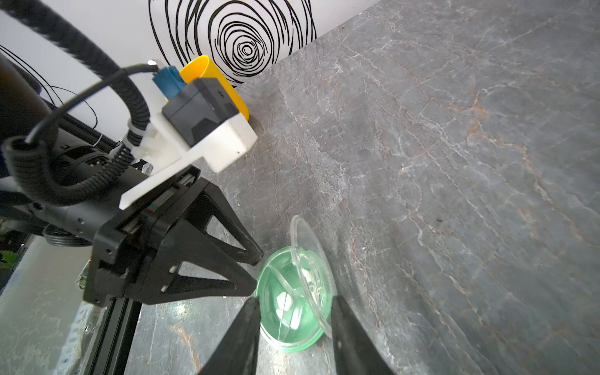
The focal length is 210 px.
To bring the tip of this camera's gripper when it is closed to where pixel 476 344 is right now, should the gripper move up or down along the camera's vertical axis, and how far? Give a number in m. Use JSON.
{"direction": "down", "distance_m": 0.039}

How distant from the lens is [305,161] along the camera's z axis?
256 mm

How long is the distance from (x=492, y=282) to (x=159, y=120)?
222mm

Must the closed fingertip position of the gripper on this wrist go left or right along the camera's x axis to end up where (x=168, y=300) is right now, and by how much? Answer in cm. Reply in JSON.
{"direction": "left", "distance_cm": 8.9}

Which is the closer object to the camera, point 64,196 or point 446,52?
point 64,196

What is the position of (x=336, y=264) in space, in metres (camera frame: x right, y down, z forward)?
(0.037, 0.065, 0.185)

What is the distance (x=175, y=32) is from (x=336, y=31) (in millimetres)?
311

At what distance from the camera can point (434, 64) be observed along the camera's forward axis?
234mm

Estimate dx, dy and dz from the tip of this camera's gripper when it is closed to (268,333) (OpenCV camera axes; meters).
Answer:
(-0.022, 0.060, 0.074)

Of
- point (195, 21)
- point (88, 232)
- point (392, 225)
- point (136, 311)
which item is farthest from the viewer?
point (195, 21)

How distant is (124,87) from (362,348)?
0.143 meters

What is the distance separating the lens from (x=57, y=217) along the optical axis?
0.127 metres

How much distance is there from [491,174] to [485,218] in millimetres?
35

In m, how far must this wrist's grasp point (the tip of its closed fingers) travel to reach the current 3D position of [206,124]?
0.097

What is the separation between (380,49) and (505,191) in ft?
0.731

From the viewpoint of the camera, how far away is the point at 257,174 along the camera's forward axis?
0.928ft

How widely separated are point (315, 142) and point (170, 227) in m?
0.183

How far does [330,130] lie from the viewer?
0.260 meters

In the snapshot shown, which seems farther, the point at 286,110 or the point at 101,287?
the point at 286,110

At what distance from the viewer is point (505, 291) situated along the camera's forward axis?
0.132 m

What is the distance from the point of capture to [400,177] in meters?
0.195

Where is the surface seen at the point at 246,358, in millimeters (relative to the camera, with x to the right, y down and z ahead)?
(-17, 56, 73)

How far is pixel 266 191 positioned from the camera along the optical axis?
0.862 ft

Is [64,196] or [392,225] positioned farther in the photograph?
[392,225]

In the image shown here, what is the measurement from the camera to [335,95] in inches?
11.20

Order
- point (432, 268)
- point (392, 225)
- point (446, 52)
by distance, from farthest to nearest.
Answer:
1. point (446, 52)
2. point (392, 225)
3. point (432, 268)

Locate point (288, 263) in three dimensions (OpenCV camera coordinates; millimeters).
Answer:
(-6, 65, 189)
